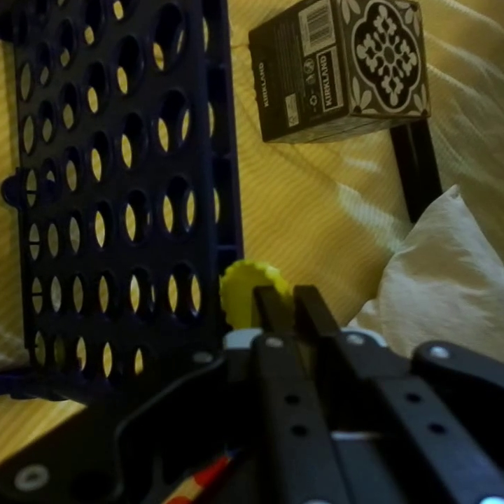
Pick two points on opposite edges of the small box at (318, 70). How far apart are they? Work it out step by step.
Actual size: about 17.2 cm
Edges: (254, 77), (425, 59)
Size in pixels = sqrt((425 - 254)^2 + (77 - 59)^2) = 172 px
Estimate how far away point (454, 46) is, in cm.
76.2
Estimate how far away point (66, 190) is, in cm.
29.0
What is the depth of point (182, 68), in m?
0.202
